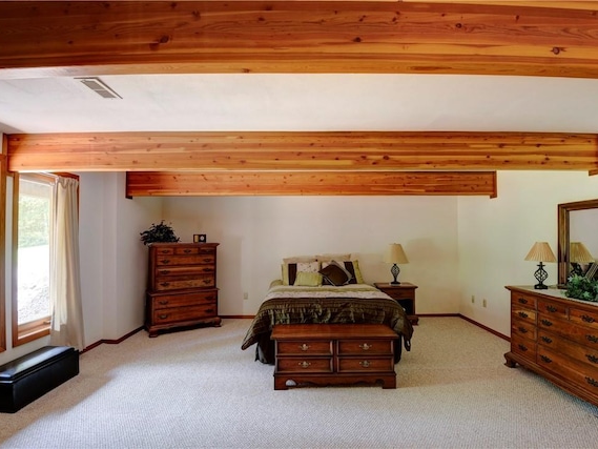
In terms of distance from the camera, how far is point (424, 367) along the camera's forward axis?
140 inches

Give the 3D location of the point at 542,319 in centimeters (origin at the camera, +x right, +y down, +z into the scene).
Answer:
(226, 88, 303)

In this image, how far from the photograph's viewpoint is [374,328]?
131 inches

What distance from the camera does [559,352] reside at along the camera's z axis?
2826 millimetres

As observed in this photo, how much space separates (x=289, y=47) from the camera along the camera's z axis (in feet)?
4.59

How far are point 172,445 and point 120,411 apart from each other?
73 centimetres

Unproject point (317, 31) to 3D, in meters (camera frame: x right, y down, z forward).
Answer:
(0.08, -0.81, 1.40)

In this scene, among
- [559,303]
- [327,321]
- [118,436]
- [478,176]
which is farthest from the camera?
[478,176]

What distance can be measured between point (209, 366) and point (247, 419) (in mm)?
1210

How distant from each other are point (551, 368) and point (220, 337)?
3.86 meters

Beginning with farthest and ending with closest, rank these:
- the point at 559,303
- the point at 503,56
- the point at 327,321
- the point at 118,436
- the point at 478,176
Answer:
the point at 478,176, the point at 327,321, the point at 559,303, the point at 118,436, the point at 503,56

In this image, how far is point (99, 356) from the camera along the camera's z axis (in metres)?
4.01

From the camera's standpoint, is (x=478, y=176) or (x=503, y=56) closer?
(x=503, y=56)

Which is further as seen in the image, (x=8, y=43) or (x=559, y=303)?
(x=559, y=303)

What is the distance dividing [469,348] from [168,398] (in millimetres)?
3452

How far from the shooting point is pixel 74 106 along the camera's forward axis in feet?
8.18

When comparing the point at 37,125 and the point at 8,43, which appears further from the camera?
the point at 37,125

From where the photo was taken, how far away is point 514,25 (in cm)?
140

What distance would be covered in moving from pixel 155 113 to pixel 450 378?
141 inches

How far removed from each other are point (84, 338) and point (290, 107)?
3790mm

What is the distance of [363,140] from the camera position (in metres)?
3.12

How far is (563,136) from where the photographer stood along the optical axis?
310 cm

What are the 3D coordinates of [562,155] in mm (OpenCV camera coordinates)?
(2497, -655, 3098)
